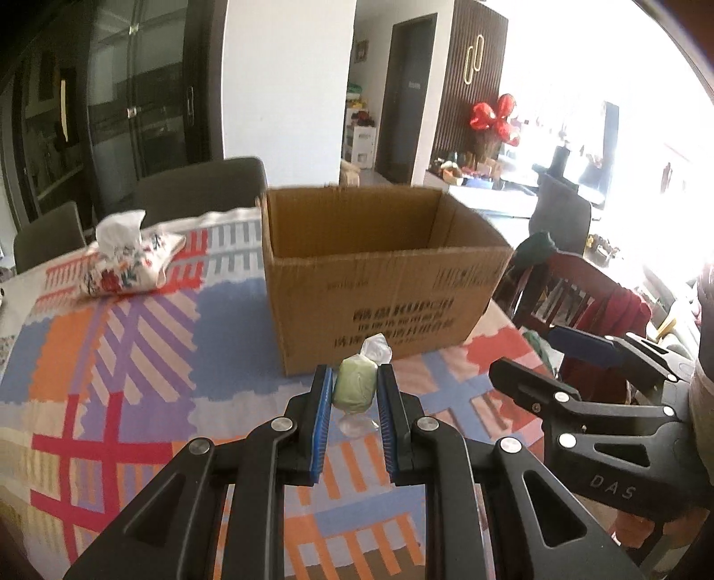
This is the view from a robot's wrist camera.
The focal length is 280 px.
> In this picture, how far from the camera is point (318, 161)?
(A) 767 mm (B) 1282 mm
(B)
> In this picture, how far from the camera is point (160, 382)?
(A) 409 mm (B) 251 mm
(B)
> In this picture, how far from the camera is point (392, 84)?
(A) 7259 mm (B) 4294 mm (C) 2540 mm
(C)
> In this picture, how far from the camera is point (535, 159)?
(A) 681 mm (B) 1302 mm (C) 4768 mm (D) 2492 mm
(D)
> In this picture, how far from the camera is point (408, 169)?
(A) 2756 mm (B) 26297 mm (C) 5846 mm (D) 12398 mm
(A)
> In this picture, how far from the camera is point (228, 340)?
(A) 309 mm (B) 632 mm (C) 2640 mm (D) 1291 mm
(A)
